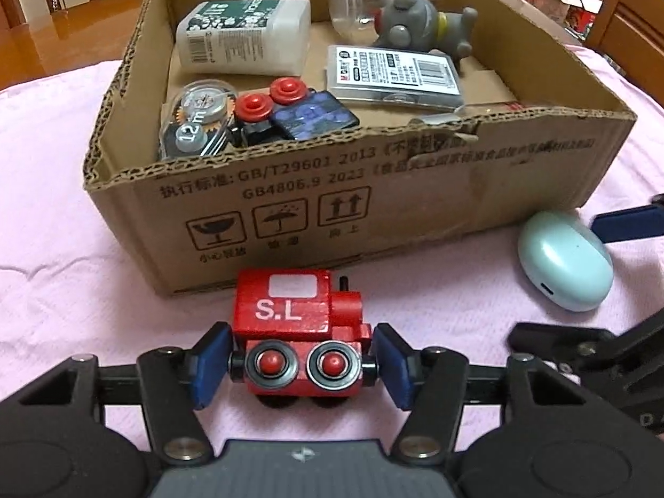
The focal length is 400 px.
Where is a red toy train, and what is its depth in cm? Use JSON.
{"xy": [302, 334], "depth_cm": 13.3}
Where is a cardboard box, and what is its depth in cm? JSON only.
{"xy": [388, 185], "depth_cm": 14.2}
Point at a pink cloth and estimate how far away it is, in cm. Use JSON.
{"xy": [12, 277], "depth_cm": 17.7}
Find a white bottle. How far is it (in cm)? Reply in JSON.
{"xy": [237, 36], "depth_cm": 22.2}
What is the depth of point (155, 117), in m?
0.21
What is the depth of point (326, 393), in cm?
12.1
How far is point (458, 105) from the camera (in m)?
0.22
